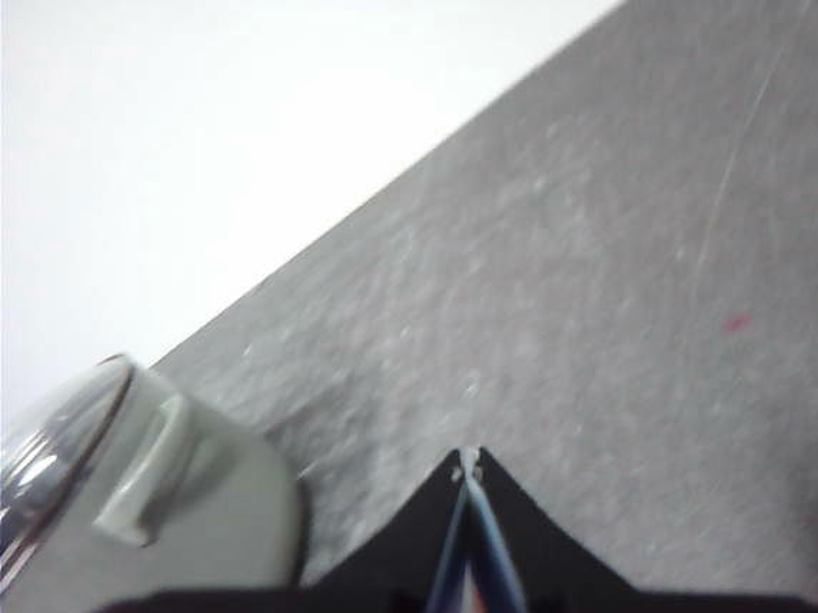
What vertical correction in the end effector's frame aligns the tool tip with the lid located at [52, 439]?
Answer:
14.5 cm down
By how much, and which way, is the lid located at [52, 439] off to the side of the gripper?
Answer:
27.7 cm left
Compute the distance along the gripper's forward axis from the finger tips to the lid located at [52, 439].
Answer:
26.4 cm
